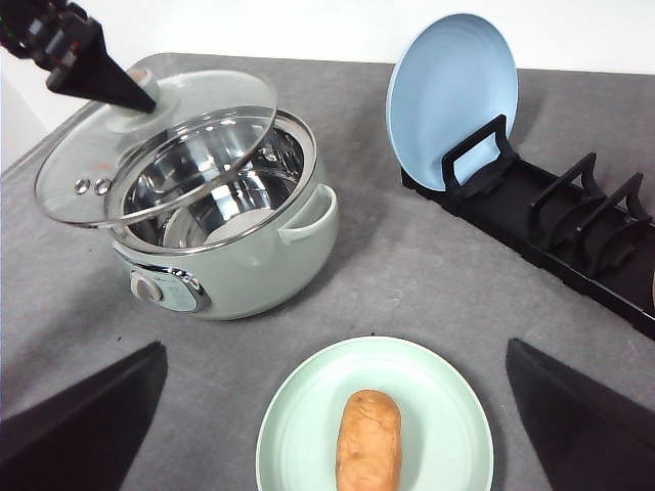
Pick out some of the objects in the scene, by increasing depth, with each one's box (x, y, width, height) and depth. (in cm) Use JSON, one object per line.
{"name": "brown bread roll", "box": [336, 390, 65, 101], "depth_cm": 36.0}
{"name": "light green plate", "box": [256, 337, 237, 154], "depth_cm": 39.7}
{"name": "black dish rack", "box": [402, 115, 253, 225], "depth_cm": 47.4}
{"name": "light blue plate", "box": [386, 14, 132, 176], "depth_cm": 55.9}
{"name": "light green electric pot", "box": [35, 71, 303, 248], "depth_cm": 59.4}

